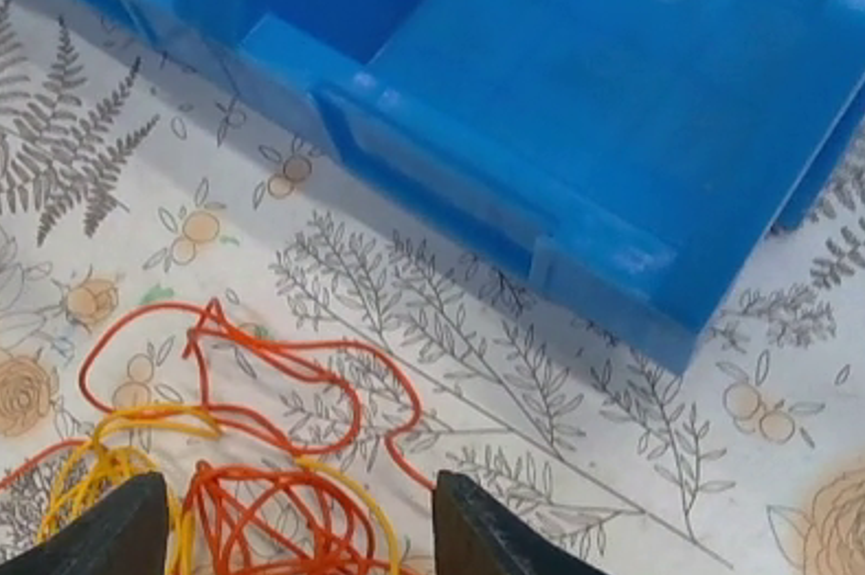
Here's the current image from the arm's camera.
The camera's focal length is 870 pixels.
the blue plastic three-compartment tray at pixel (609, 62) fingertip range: 187 millimeters.
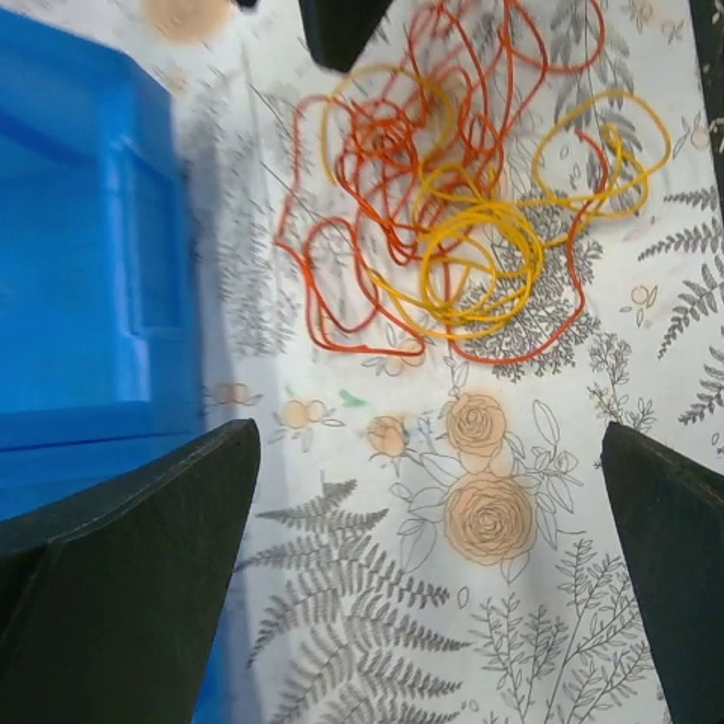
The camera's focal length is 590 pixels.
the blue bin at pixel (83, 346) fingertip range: 218 millimeters.
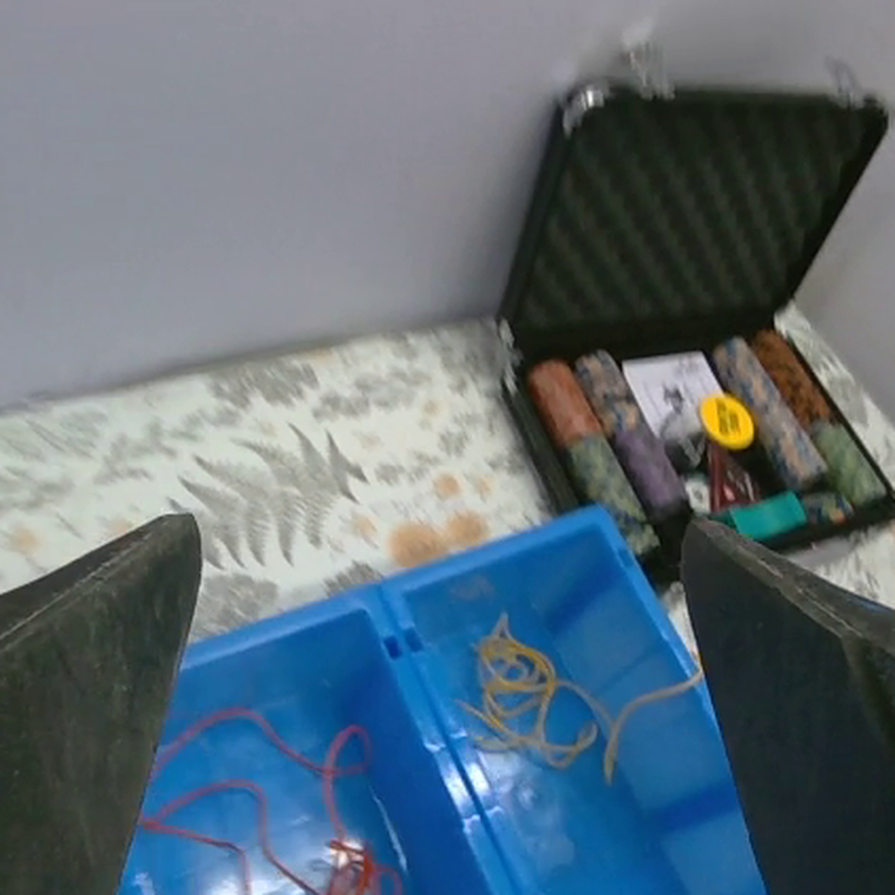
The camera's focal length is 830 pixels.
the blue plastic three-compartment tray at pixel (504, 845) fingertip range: 281 millimeters.
